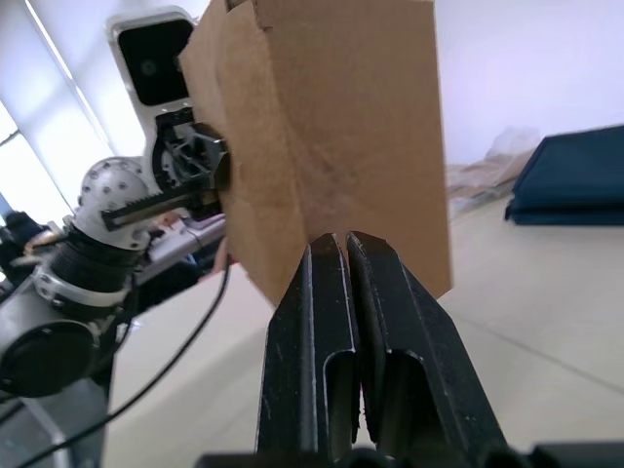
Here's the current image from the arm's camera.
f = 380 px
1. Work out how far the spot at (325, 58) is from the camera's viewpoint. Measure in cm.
9.6cm
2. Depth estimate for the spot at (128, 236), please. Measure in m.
0.273m
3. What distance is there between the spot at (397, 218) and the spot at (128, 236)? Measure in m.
0.220m
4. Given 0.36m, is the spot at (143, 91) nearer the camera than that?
Yes
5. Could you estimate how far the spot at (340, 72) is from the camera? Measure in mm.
100mm
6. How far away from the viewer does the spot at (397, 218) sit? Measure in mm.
124mm
